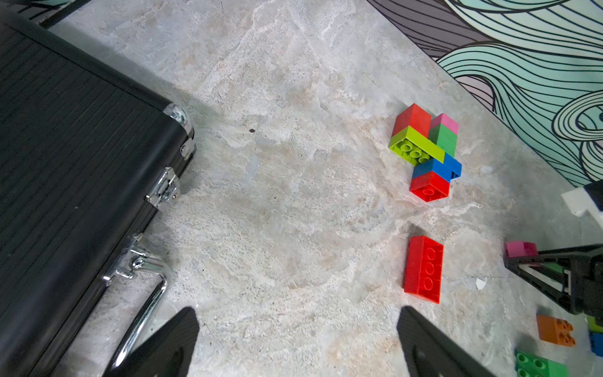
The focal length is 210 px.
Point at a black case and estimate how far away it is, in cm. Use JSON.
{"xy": [91, 140], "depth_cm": 12.8}
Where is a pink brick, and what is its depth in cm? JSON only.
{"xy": [518, 248], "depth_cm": 32.2}
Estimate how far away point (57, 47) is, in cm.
13.4
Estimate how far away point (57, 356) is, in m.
0.127
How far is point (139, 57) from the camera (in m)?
0.213
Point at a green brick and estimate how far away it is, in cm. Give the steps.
Pixel: (442, 136)
Opposite edges: (431, 128), (455, 146)
Size in pixels = √((455 − 431)² + (146 − 128)²) = 30 px
Actual size ≈ 4.1 cm
Depth = focal length × actual size ÷ size in pixels = 210 × 4.1 ÷ 30 = 28.7 cm
